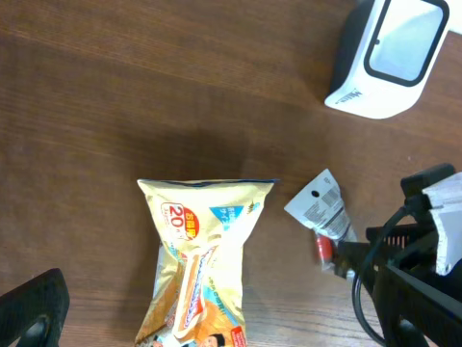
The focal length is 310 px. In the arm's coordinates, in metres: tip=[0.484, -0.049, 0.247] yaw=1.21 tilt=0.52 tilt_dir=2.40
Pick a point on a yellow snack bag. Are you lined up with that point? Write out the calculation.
Yellow snack bag: pixel (206, 211)
Where the gripper would land: (178, 217)
Offset right in the picture ≈ 0.026 m
Offset up in the picture ≈ 0.005 m
Picture right, in the arm's axes = (cos(yaw), sin(yaw)) = (cos(1.21), sin(1.21)) = (0.353, 0.936)
Picture up, in the arm's axes = (-sin(yaw), cos(yaw)) = (-0.936, 0.353)
Move = offset right · picture right + offset up · picture up = 0.026 · (0.353, 0.936) + 0.005 · (-0.936, 0.353) = (0.004, 0.026) m
Goal = tip + move = (0.484, -0.049) + (0.004, 0.026) = (0.488, -0.023) m
Distance to move = √(0.004² + 0.026²) = 0.026 m
Lined up (within 0.02 m)? 0.026 ≥ 0.02, so no
